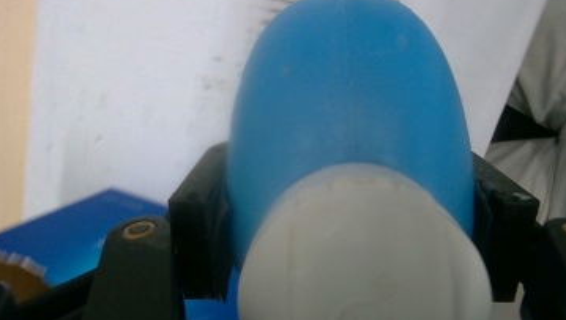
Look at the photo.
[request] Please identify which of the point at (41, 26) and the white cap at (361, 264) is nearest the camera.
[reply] white cap at (361, 264)
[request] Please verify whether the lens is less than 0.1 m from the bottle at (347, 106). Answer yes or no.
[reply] Yes.
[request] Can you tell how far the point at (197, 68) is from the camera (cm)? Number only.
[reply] 36.6
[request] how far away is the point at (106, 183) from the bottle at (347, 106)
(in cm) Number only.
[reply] 41.5
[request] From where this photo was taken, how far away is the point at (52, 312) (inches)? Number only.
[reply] 2.7
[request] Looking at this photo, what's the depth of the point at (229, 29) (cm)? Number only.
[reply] 35.0
